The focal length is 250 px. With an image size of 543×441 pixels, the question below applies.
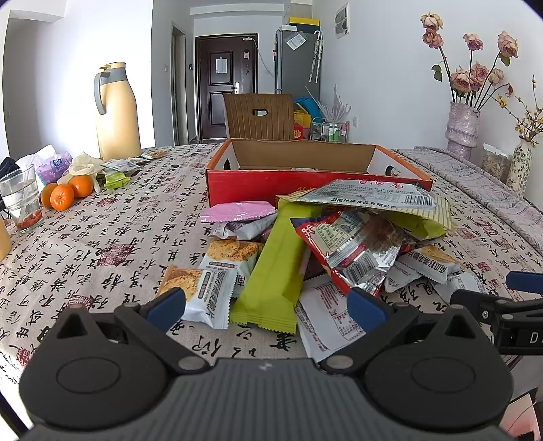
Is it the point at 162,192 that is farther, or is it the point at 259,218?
the point at 162,192

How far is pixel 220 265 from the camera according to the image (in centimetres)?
22.4

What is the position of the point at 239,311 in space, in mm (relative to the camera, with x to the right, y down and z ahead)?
(-21, 66, 191)

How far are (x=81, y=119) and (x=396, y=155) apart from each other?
3.35m

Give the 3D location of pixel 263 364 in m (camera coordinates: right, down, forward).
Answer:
(-0.001, 0.035, 0.059)

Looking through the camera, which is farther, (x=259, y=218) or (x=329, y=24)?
(x=329, y=24)

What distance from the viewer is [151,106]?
7.867 feet

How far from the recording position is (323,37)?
241.2 centimetres

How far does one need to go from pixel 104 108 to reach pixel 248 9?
435.4cm

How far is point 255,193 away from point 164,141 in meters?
3.11

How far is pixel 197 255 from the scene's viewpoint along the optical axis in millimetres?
271

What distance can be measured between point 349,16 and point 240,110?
1618 millimetres

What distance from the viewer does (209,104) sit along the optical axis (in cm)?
433.8

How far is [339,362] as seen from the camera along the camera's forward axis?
59 millimetres

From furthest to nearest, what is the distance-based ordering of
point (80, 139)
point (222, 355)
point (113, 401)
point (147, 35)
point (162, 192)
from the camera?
point (80, 139), point (147, 35), point (162, 192), point (222, 355), point (113, 401)

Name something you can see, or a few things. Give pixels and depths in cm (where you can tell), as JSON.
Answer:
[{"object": "red foil bag", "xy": [353, 247], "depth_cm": 19.6}, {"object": "long green packet", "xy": [275, 265], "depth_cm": 20.2}, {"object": "tall yellow jug", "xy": [115, 112], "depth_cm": 57.5}, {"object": "glass", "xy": [22, 200]}, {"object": "red cardboard box", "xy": [244, 185], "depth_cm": 31.8}, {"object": "silver bag", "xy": [370, 196], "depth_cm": 22.8}]

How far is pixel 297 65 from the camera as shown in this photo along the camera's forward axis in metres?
2.67

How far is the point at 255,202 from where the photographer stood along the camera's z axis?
26.7 cm
